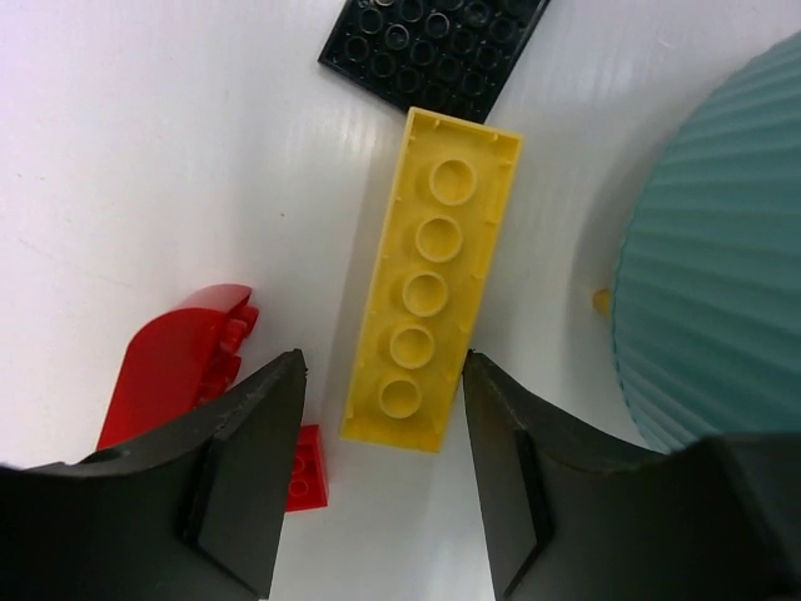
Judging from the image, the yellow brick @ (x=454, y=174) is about 9.4 centimeters long.
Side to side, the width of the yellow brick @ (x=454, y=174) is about 3.1 centimeters.
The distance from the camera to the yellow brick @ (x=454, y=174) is 13.4 centimeters.
